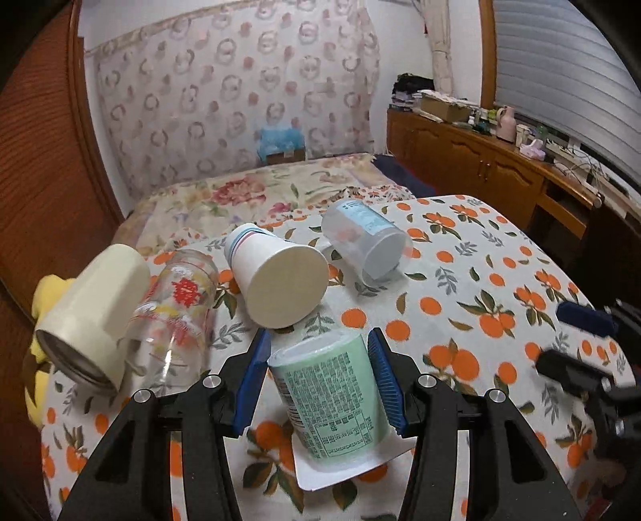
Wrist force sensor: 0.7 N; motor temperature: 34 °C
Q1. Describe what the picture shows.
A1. Several cups lie on a table covered with a fruit-and-leaf patterned cloth in a bedroom, with black gripper fingers reaching in from the bottom.

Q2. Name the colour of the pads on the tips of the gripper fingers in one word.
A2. Blue

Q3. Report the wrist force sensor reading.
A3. 0.7 N

Q4. What's the distance from my viewpoint to the pale green printed cup at pixel (335, 401)?
A4. 8.6 cm

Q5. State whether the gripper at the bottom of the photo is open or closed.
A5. The gripper is open.

